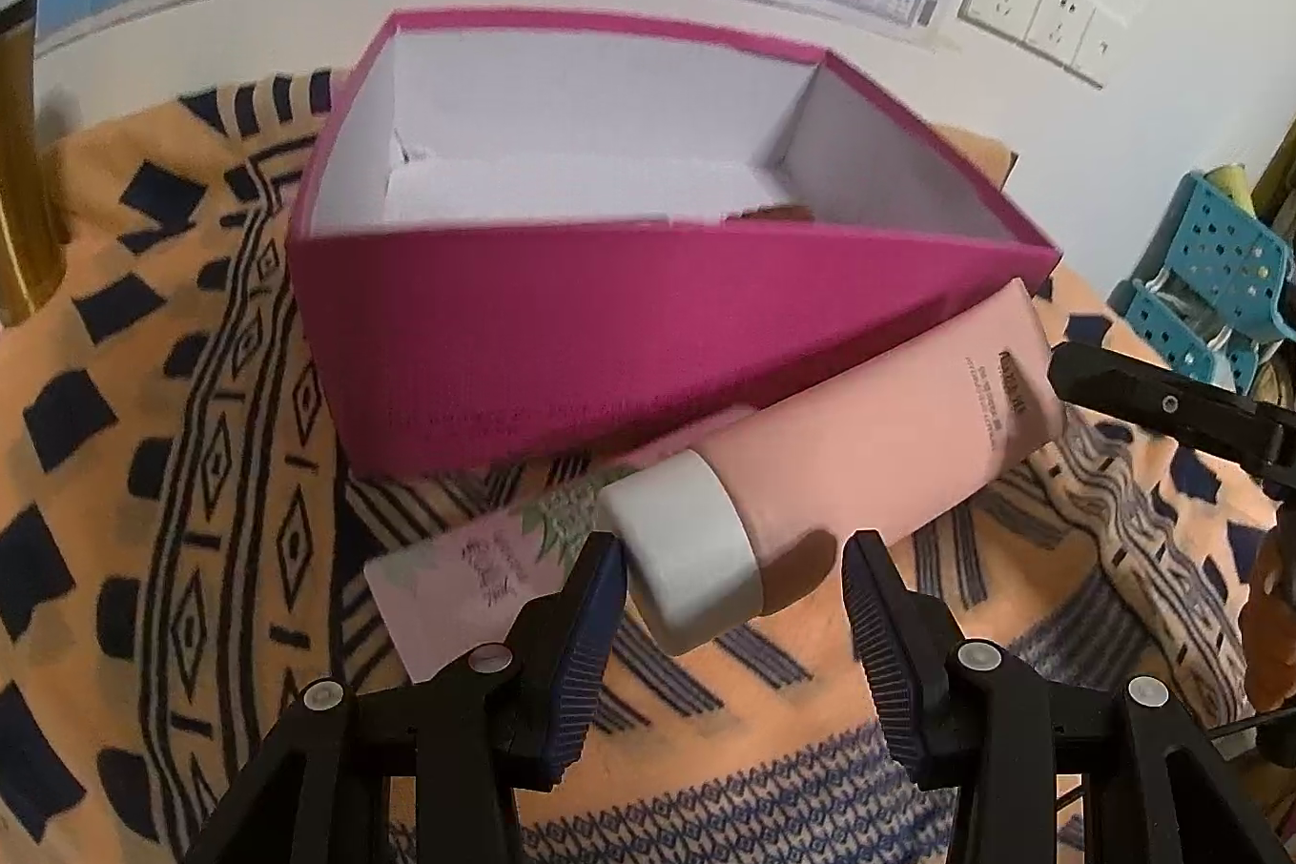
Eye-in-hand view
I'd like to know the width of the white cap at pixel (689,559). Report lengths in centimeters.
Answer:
The physical width of the white cap at pixel (689,559) comes out to 2.5 centimeters.
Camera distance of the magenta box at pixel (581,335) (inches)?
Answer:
The distance between the lens and the magenta box at pixel (581,335) is 6.7 inches.
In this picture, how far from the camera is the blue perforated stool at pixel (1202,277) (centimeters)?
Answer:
The estimated depth of the blue perforated stool at pixel (1202,277) from the camera is 70.1 centimeters.
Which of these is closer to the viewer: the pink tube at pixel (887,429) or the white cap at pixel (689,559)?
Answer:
The pink tube at pixel (887,429) and the white cap at pixel (689,559) differ in depth, and the closer of them is the white cap.
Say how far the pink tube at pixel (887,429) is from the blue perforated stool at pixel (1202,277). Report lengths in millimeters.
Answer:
The actual distance between the pink tube at pixel (887,429) and the blue perforated stool at pixel (1202,277) is close to 913 millimeters.
